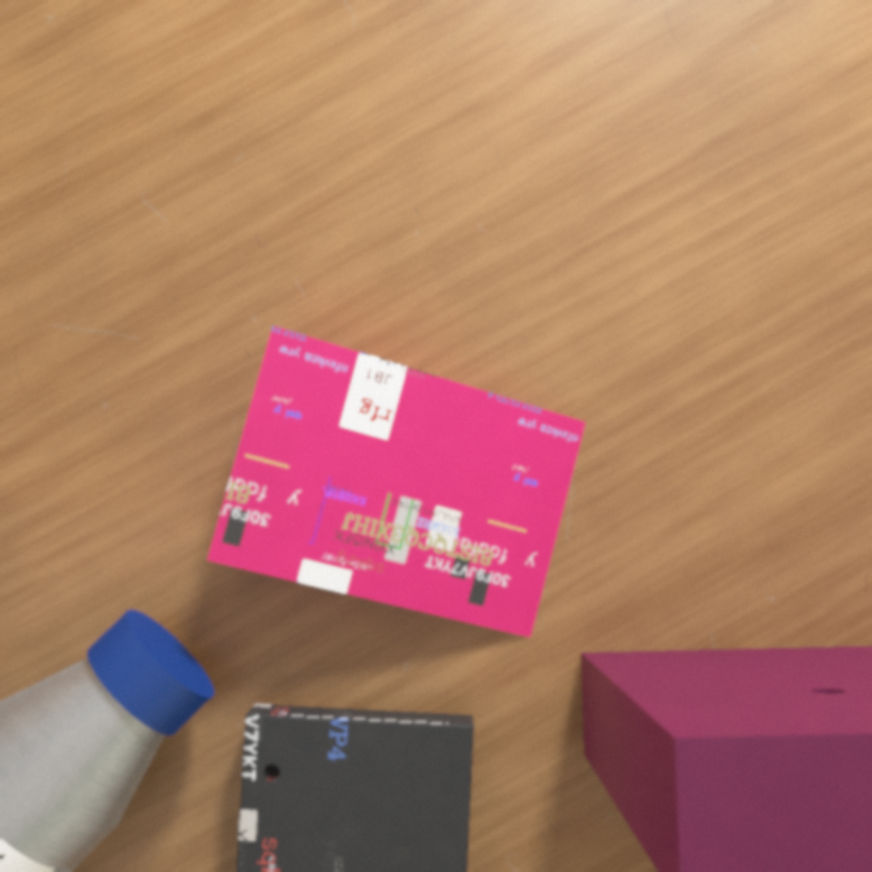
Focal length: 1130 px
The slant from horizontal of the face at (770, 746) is 0 degrees.
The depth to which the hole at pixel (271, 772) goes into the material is 0.2 inches.
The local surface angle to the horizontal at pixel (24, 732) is 34 degrees.
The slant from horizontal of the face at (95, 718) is 18 degrees.
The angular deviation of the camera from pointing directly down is 4 degrees.
